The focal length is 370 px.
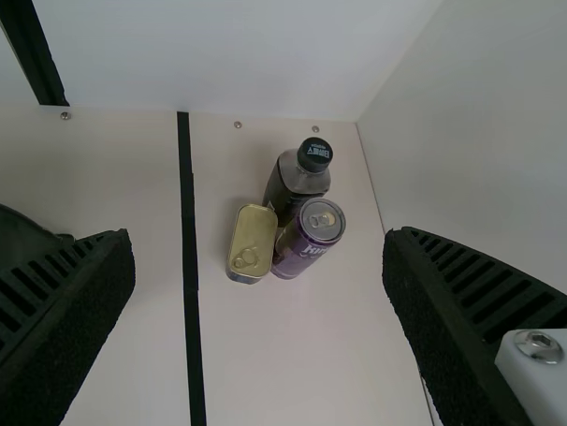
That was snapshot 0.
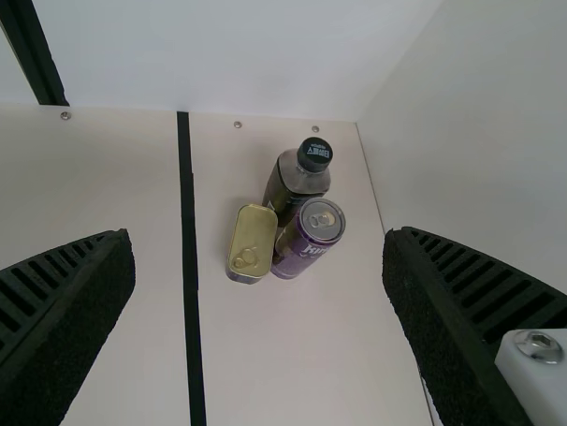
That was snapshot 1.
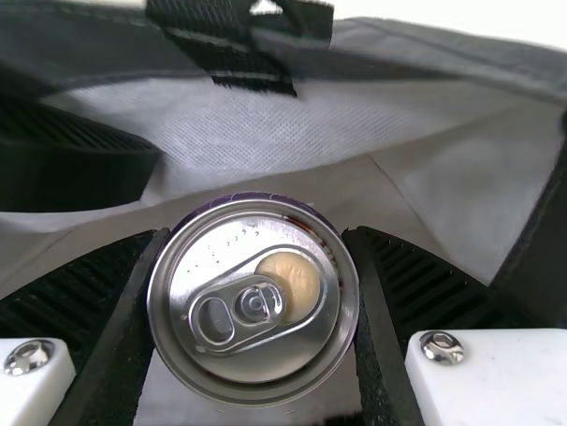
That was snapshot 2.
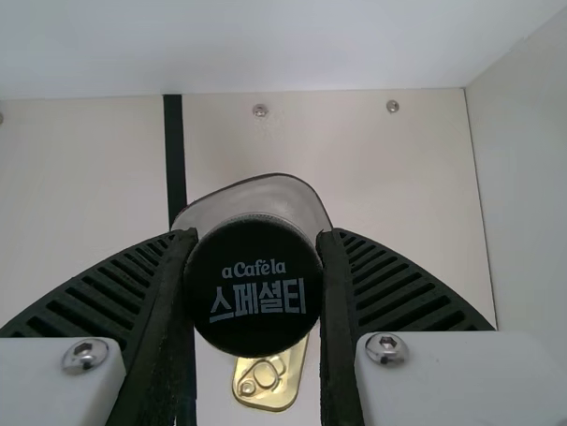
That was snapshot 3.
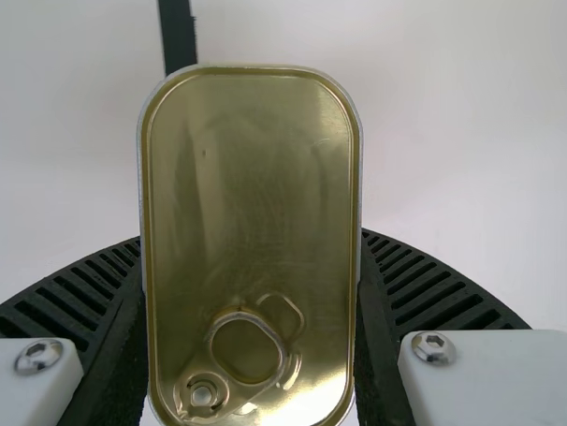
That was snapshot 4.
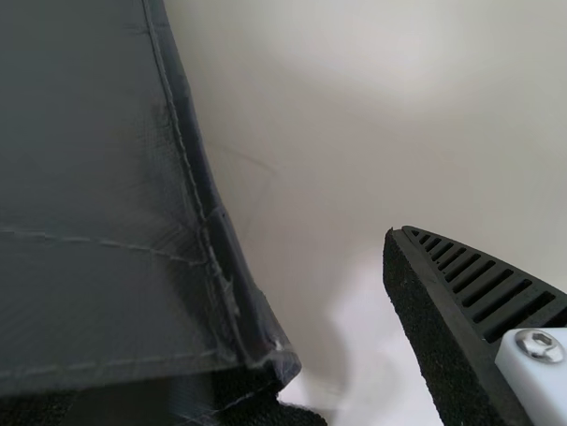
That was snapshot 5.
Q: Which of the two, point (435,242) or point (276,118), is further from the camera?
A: Point (276,118).
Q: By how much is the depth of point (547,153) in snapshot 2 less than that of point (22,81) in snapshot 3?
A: 23.5 centimetres.
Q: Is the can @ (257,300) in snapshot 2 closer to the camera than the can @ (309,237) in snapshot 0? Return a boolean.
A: True
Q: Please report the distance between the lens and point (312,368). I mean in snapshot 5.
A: 15.8 centimetres.
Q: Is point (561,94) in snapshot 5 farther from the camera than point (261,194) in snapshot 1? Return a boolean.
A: False
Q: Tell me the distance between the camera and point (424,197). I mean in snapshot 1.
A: 52.1 centimetres.
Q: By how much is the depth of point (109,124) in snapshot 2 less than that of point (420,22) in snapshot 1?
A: 37.2 centimetres.
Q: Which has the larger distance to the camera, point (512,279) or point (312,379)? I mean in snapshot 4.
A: Point (512,279).
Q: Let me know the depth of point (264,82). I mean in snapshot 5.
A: 19.1 centimetres.
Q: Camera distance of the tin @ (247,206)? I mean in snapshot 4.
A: 8.8 centimetres.
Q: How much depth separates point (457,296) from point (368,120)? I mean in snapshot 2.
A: 3.3 centimetres.
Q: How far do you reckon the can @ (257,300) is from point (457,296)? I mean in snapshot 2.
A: 4.7 centimetres.
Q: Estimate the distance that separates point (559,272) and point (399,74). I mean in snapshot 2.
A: 6.2 centimetres.
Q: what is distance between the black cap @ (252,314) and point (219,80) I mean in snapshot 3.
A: 30.1 centimetres.
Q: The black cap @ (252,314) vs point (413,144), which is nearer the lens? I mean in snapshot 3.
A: The black cap @ (252,314).
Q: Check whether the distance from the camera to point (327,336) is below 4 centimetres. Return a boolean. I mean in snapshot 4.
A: False
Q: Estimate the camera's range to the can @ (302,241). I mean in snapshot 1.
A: 40.6 centimetres.
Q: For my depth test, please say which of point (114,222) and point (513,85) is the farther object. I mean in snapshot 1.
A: Point (114,222).
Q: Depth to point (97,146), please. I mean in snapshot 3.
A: 35.6 centimetres.
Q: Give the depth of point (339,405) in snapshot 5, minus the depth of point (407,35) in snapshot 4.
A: -7.3 centimetres.
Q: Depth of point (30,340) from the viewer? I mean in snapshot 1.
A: 6.7 centimetres.
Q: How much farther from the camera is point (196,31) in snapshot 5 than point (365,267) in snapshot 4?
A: 12.0 centimetres.
